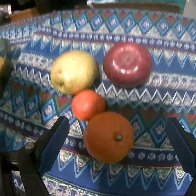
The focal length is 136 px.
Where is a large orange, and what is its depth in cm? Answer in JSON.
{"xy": [109, 137], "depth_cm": 13.7}
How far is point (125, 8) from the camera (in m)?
0.446
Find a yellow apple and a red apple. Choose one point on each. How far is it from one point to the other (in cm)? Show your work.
Yellow apple: pixel (73, 74), depth ~ 16.7 cm
Red apple: pixel (128, 63), depth ~ 17.7 cm
Offset in the image plane ~ 7.2 cm
Depth offset = 17.7 - 16.7 = 1.0 cm
Total distance = sqrt(offset in the image plane**2 + depth offset**2) = sqrt(7.2**2 + 1.0**2) = 7.3 cm
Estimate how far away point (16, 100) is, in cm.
20.1
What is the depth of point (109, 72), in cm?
18.6
